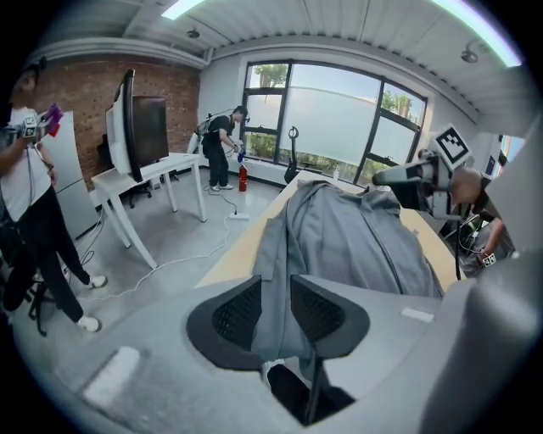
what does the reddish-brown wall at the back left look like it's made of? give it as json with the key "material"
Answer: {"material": "brick"}
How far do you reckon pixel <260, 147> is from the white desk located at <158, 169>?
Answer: 7.6ft
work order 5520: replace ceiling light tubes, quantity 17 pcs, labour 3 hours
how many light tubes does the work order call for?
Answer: it calls for 17 pcs.
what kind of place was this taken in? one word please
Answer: office
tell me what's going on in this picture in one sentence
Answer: a gripper is held over a grey garment spread on a table, with a few people standing around a bright room with big windows.
